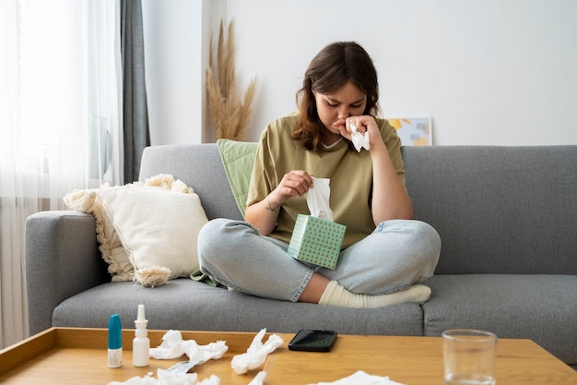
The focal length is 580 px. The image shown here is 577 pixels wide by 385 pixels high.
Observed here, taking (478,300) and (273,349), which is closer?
(273,349)

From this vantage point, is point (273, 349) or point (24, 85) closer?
point (273, 349)

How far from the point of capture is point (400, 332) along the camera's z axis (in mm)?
1500

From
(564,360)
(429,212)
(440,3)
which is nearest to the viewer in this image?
(564,360)

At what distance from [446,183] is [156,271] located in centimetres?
111

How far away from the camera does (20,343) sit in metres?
1.09

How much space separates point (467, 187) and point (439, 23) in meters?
1.79

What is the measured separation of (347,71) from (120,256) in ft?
3.15

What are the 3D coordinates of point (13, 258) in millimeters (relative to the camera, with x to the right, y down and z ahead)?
(-1028, 248, 2160)

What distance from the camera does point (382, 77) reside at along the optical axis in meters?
3.65

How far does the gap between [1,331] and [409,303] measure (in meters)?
1.46

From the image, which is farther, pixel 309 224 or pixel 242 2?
pixel 242 2

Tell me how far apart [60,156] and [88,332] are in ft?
4.94

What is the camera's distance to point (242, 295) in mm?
1613

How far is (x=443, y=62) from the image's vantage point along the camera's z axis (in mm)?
3592

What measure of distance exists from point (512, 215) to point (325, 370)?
1417mm

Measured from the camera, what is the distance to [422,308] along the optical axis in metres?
1.56

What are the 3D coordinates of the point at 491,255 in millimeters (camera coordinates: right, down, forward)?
(737, 227, 2096)

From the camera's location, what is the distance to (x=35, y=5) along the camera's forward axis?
7.69 ft

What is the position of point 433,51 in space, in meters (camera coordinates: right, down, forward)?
(0.90, -0.88, 3.60)

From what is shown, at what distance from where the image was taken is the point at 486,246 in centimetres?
210

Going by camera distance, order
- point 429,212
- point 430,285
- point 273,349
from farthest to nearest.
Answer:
point 429,212 > point 430,285 > point 273,349

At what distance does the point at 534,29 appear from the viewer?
11.6ft
